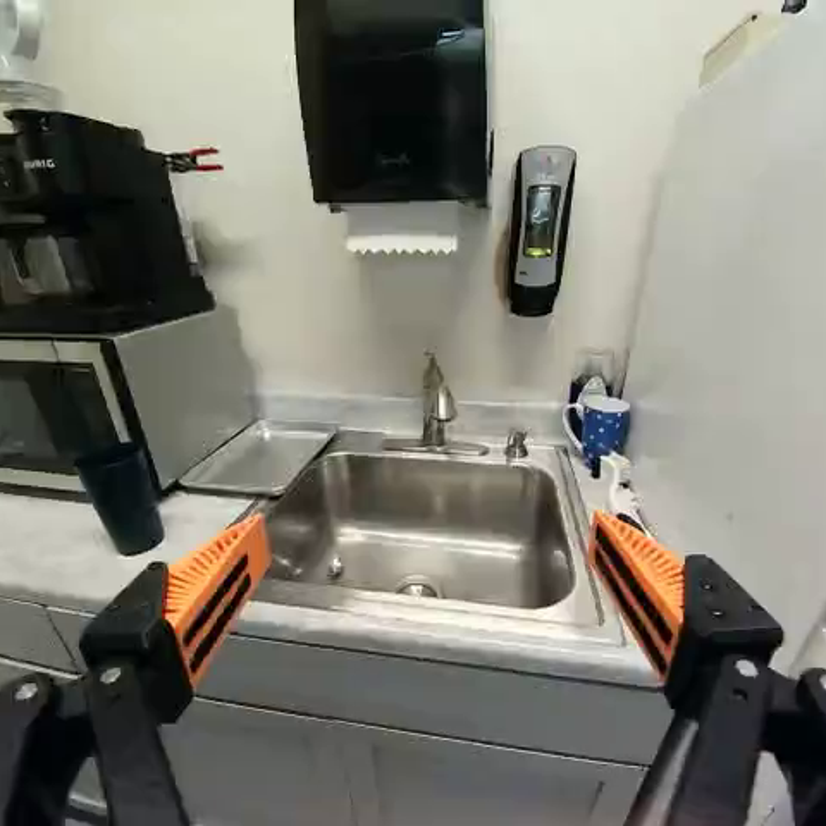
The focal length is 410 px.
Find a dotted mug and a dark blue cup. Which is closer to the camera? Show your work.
Dotted mug: pixel (603, 425), depth ≈ 81.1 cm
Dark blue cup: pixel (121, 498), depth ≈ 60.1 cm
Comparison: 60.1 < 81.1
Closer to the camera: dark blue cup
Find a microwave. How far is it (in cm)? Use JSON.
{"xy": [179, 396], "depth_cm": 79.5}
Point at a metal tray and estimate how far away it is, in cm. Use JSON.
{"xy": [262, 458], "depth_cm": 94.7}
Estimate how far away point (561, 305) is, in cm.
87.8
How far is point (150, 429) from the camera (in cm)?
73.0
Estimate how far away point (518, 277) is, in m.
0.795
